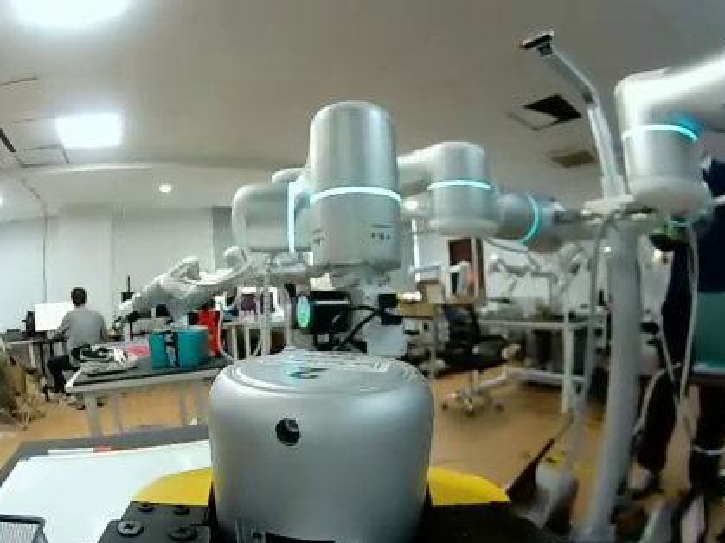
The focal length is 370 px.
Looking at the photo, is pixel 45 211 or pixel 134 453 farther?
pixel 45 211

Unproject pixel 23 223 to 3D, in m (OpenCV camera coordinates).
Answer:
(-4.549, -0.842, 3.368)

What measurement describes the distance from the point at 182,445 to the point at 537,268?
143.25 inches

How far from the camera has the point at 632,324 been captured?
2.459ft

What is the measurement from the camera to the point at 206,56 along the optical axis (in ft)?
6.47

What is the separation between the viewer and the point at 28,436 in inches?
73.95

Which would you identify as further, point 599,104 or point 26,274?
point 26,274

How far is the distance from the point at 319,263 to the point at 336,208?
0.196 feet

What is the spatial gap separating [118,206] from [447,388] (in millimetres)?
4743

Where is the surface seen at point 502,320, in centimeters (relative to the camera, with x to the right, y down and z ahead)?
(132.2, 43.4, 324.9)

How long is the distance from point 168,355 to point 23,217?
4.48 metres

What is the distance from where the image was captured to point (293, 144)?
11.830 ft

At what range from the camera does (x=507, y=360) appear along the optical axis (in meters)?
3.26

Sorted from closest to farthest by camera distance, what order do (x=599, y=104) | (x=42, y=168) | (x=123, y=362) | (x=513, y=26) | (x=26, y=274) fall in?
(x=599, y=104), (x=123, y=362), (x=513, y=26), (x=42, y=168), (x=26, y=274)

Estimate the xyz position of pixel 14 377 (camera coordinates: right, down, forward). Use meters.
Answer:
(-3.166, 0.869, 2.102)

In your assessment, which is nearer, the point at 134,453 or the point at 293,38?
the point at 134,453

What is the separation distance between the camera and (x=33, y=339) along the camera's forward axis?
292.2 cm

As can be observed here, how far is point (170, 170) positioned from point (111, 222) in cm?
139.1

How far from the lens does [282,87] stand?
2532mm

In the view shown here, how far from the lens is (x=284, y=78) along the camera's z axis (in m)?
2.41

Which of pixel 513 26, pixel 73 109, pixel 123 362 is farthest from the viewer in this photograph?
pixel 73 109

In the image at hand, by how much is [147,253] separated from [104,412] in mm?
2423

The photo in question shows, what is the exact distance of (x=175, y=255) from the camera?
4533 mm
